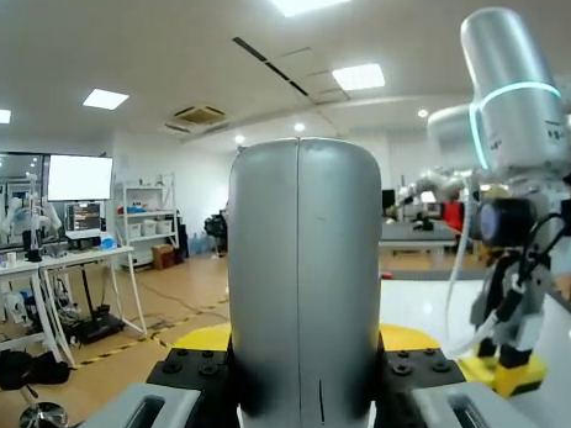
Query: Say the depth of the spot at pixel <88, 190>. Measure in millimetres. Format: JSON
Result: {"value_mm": 1693}
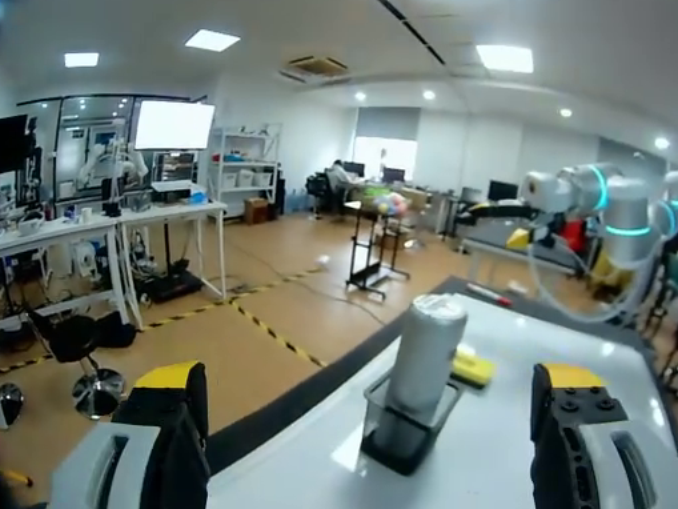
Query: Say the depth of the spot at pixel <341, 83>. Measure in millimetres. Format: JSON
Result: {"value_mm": 4202}
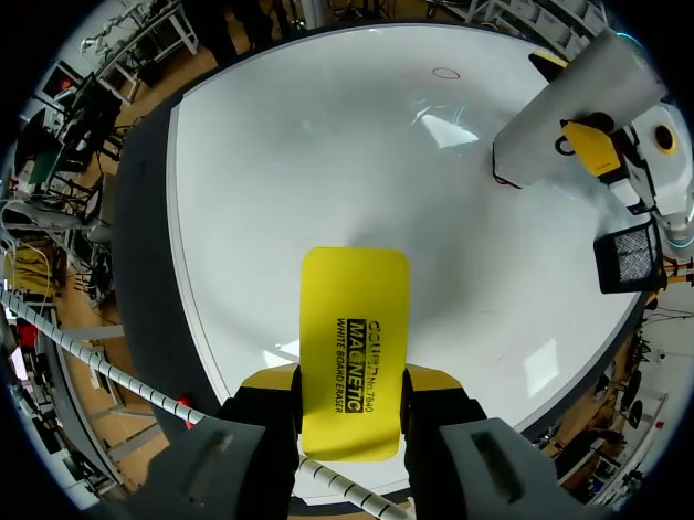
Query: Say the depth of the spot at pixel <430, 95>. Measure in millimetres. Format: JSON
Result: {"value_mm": 200}
